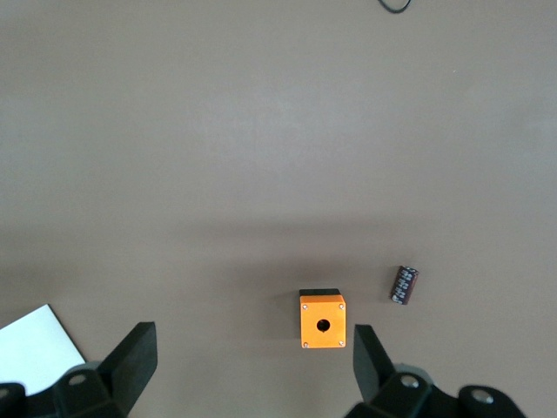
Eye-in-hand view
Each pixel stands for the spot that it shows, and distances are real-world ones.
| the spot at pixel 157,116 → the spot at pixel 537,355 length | 80.3cm |
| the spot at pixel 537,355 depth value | 61.4cm |
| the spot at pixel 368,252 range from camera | 59.0cm |
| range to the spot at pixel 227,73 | 55.2cm |
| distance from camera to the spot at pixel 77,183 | 57.7cm |
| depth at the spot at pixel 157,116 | 56.1cm |
